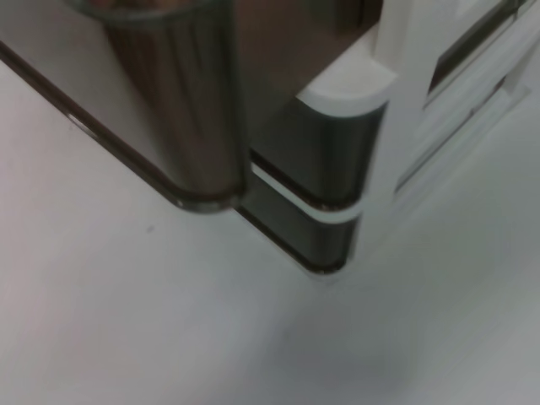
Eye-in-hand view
the spot at pixel x=391, y=369 depth	13.5 inches
sensor-to-spot at pixel x=433, y=308 distance	14.1 inches
measured depth of the spot at pixel x=13, y=238	14.9 inches
